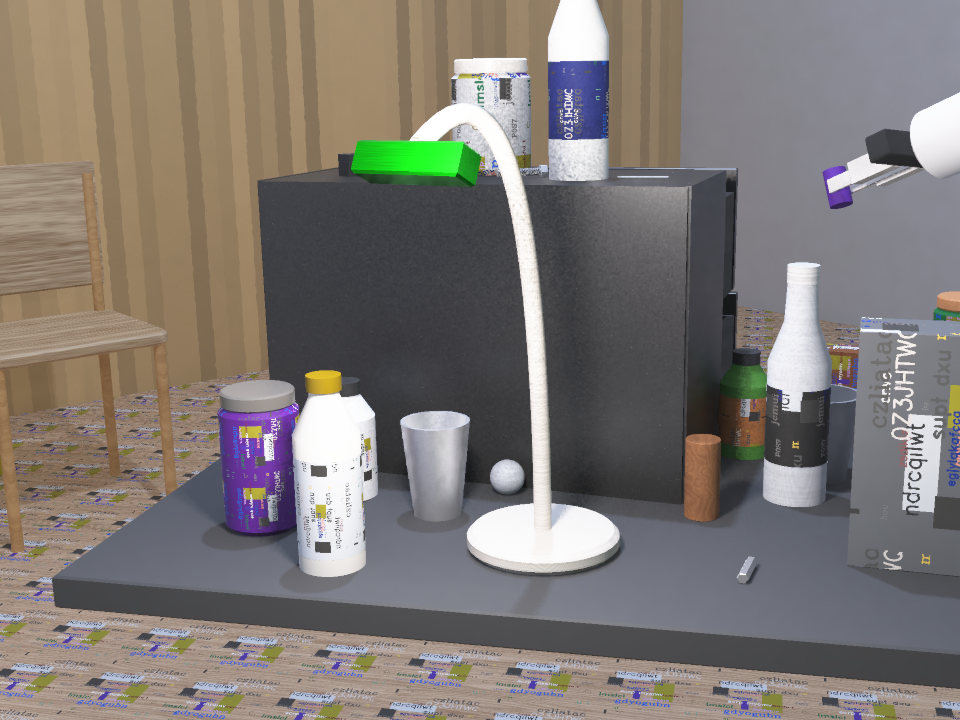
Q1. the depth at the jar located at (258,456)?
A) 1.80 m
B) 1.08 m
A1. B)

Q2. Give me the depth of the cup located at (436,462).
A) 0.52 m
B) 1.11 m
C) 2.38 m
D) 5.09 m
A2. B)

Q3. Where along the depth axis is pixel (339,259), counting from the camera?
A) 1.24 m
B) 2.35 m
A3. A)

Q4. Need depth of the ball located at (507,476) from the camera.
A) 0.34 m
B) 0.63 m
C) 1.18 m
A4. C)

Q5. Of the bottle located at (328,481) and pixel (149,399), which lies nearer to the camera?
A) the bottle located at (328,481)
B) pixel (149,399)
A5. A)

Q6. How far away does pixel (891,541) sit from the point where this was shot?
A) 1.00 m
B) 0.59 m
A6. A)

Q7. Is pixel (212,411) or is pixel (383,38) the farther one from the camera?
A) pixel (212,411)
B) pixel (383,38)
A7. B)

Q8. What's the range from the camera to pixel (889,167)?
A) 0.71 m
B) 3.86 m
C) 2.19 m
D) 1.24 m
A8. D)

